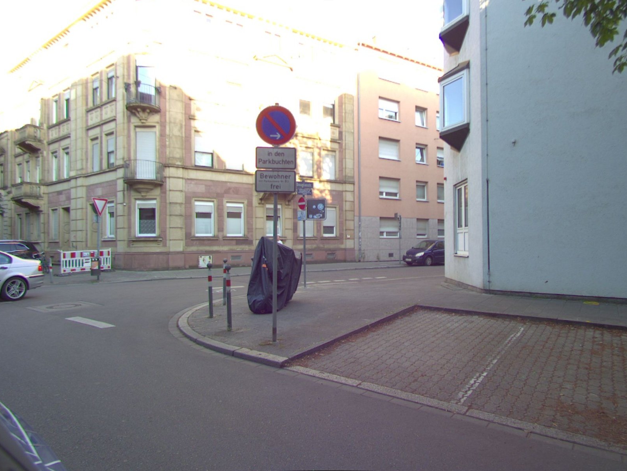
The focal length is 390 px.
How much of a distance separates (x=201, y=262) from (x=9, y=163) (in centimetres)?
2046

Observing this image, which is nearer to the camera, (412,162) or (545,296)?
(545,296)

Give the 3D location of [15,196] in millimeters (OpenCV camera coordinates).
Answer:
(-19269, -2463, 26269)

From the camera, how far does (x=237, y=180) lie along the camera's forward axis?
2177 cm

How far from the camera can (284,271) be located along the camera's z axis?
8.30m

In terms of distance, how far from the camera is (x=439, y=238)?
29923mm

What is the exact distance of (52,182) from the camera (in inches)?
1017

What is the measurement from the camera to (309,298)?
10.2 meters

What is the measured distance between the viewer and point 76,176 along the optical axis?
76.0ft

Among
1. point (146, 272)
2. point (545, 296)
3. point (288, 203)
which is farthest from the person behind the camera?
point (288, 203)

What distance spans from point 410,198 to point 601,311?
21349 mm

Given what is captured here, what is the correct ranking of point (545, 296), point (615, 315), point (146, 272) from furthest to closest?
point (146, 272), point (545, 296), point (615, 315)

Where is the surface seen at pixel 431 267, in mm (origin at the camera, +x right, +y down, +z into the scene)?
(7146, 1897, 23307)

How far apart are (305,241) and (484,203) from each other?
15.2 meters

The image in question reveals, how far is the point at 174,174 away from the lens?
20.0 meters

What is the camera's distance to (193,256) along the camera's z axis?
805 inches

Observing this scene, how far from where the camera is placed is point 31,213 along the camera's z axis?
89.2 feet

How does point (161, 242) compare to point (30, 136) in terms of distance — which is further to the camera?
point (30, 136)

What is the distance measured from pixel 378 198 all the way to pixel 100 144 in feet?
55.4

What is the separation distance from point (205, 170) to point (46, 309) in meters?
12.6

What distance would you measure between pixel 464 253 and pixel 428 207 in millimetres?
18529

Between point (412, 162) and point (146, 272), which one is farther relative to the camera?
point (412, 162)

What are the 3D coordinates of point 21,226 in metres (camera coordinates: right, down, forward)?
(-20.63, -0.65, 28.68)
